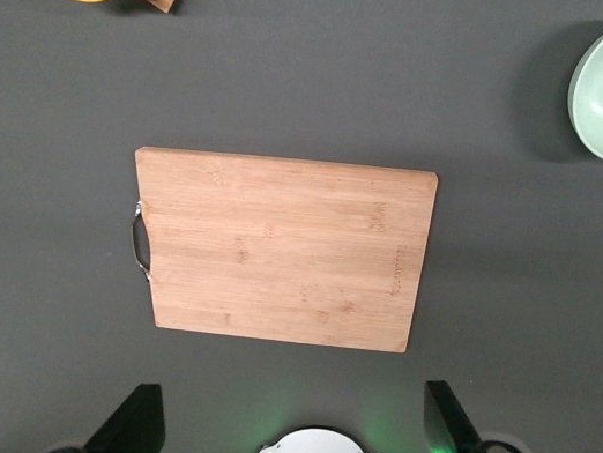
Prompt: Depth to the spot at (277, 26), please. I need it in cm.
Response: 44.5 centimetres.

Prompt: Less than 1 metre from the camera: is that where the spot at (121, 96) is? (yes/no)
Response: Yes.

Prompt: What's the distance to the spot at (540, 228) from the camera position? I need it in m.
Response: Estimated at 0.492 metres.

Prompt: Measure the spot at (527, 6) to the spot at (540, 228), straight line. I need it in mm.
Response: 230 millimetres

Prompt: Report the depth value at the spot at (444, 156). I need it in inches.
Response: Maybe 18.7 inches.

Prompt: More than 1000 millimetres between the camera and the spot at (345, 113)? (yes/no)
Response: No.

